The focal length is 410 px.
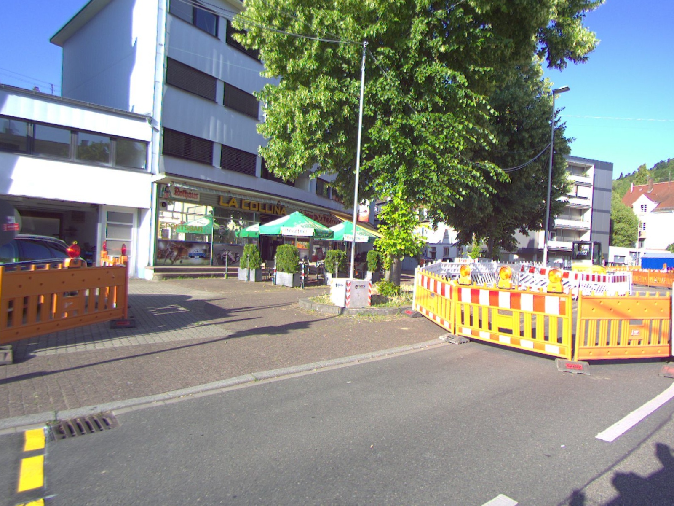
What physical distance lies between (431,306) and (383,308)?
1.38 m

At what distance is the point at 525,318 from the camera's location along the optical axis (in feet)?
34.3

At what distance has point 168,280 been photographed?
15024mm

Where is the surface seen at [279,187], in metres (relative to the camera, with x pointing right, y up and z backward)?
(-2.97, 3.30, -21.85)

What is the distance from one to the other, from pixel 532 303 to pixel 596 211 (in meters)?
57.9

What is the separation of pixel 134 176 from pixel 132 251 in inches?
111

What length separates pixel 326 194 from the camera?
27.0 metres

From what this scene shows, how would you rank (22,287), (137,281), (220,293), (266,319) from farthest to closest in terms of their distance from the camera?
(137,281)
(220,293)
(266,319)
(22,287)

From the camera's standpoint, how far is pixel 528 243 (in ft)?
169

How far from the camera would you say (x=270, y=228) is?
16.5 m

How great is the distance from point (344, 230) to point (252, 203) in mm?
4540

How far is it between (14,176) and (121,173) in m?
3.11

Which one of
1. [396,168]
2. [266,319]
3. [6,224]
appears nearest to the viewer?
[6,224]

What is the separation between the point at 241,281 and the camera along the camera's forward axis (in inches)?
605

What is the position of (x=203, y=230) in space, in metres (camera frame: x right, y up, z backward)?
(-5.75, 0.95, -18.06)

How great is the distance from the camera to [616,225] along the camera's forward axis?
218 feet

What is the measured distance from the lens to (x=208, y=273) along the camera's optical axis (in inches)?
677

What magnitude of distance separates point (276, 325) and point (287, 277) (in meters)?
7.10

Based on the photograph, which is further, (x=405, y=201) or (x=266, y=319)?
(x=405, y=201)

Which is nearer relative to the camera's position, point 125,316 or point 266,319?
point 125,316

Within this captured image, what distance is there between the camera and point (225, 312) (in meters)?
9.15

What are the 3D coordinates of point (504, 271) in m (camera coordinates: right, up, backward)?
(6.41, -0.68, -15.65)
